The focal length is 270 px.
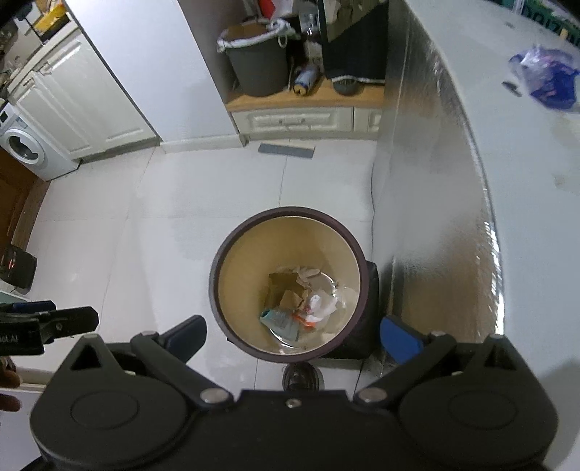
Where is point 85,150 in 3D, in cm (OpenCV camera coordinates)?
(-135.8, -64.5, 125.3)

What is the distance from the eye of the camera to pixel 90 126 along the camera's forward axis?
1044 mm

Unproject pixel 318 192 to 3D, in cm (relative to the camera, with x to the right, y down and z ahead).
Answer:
(8.8, -22.8, 103.0)

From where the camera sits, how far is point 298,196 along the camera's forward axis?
3.402 feet

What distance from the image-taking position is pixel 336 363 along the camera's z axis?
0.80 meters

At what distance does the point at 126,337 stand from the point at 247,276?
2.647ft

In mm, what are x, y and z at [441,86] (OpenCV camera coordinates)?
(159, -180, 223)

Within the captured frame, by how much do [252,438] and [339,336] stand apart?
33.5cm

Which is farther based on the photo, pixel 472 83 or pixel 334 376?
pixel 334 376

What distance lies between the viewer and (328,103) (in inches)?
35.46

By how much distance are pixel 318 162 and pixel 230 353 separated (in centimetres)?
81.5

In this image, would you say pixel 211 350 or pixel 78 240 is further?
pixel 78 240

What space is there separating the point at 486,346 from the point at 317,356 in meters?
0.31

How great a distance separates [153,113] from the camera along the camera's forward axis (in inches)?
38.75

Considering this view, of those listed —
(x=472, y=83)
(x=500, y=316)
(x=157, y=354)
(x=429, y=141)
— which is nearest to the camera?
(x=157, y=354)

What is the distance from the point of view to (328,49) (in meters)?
0.76

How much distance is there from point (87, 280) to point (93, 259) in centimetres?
11.4

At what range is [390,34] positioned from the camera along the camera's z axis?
0.47m

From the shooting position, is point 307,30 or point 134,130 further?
point 134,130

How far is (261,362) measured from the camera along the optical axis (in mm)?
849

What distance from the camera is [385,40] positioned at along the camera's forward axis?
2.187ft

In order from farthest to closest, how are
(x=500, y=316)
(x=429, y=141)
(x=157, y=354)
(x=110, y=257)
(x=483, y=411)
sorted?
(x=110, y=257) > (x=429, y=141) > (x=500, y=316) > (x=157, y=354) > (x=483, y=411)

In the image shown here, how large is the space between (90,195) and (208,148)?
2.815 feet
